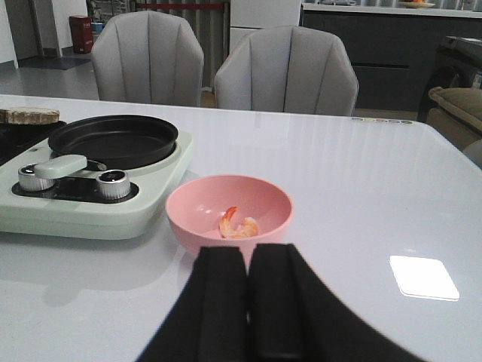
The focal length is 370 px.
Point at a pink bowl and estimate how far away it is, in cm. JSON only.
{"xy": [196, 207], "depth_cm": 42.3}
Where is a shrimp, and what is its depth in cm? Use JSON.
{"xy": [246, 229], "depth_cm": 41.4}
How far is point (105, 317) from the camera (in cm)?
32.3
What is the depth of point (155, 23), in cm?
171.3
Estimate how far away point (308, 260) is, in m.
0.40
